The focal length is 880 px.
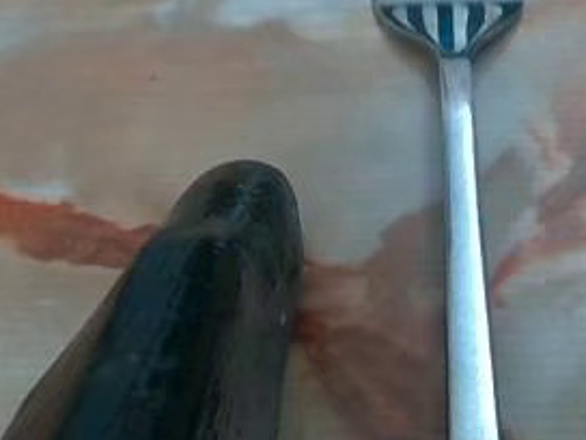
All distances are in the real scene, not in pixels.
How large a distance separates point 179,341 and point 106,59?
7.6 cm

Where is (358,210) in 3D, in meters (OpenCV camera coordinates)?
(0.008, -0.001, 0.112)

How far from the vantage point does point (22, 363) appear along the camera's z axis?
0.114m

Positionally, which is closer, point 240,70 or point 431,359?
point 431,359

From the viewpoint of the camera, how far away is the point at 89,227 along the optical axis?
0.121 meters

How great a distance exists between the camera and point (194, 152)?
123 mm

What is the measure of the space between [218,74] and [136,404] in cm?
7.3

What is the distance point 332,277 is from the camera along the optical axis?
4.30 inches

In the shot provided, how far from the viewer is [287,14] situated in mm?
131

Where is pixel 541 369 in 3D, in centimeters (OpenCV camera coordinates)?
(2.8, 1.7, 9.8)

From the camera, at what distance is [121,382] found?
6.6 cm

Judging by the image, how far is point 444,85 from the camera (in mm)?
117

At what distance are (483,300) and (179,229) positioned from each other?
38mm

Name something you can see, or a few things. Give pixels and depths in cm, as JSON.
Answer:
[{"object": "silver fork", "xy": [451, 160], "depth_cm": 11.1}]

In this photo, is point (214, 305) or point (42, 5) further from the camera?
point (42, 5)

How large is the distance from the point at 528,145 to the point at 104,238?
5.7cm

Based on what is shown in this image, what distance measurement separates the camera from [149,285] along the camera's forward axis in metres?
0.074
